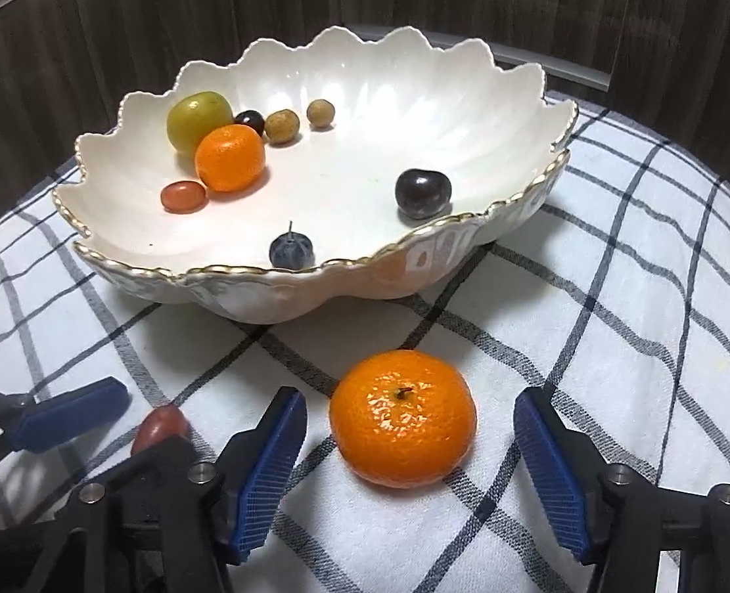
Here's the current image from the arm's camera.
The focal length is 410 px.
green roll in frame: no
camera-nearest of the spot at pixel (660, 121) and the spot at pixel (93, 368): the spot at pixel (93, 368)
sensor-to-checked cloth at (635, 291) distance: 16.8 cm
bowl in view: yes
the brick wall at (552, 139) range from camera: no brick wall in view
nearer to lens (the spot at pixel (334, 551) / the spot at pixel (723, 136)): the spot at pixel (334, 551)
